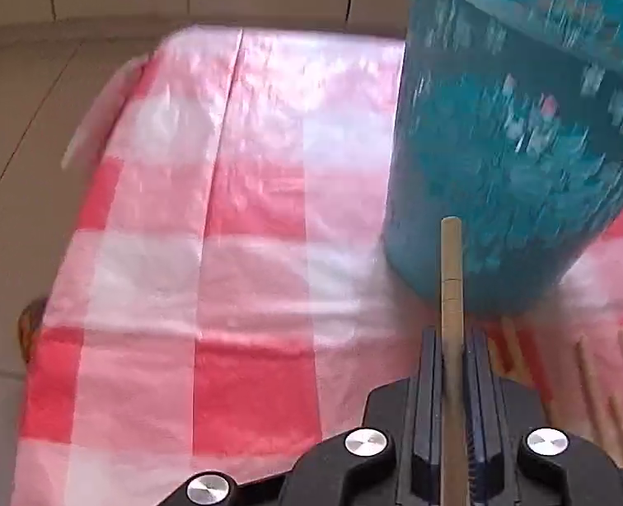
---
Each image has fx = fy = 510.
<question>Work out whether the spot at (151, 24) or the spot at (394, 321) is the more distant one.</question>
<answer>The spot at (151, 24)</answer>
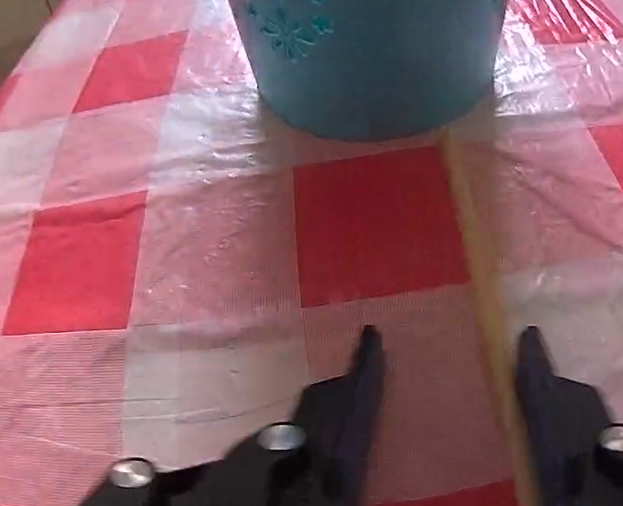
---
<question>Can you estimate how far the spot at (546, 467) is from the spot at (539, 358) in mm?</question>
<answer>Around 33 millimeters</answer>
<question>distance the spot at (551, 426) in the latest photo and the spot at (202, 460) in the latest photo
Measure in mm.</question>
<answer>Around 87 millimeters</answer>
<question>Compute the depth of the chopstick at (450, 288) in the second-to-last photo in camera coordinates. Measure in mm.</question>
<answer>Around 138 millimeters</answer>
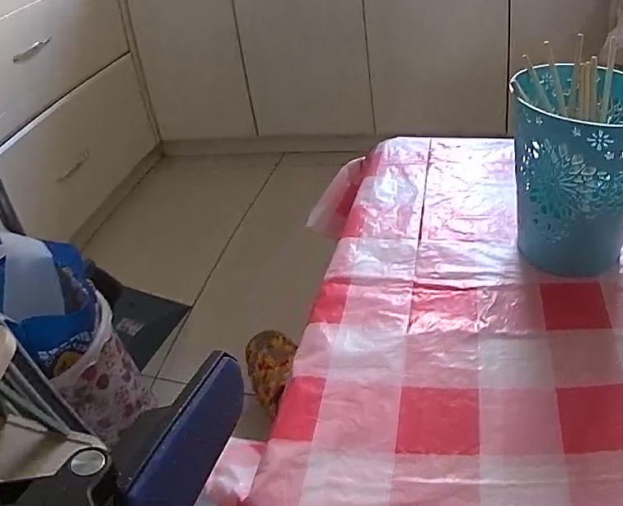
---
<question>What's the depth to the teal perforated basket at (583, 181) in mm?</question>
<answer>Around 336 millimeters</answer>
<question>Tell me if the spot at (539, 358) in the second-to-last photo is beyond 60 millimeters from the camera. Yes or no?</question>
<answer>Yes</answer>
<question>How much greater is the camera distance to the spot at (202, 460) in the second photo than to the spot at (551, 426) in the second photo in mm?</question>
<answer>Around 43 millimeters</answer>
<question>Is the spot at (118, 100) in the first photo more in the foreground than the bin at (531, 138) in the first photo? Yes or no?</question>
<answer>No</answer>
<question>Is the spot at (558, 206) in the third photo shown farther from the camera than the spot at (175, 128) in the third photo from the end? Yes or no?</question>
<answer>Yes</answer>
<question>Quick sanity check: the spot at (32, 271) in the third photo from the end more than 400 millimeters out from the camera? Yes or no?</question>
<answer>Yes</answer>
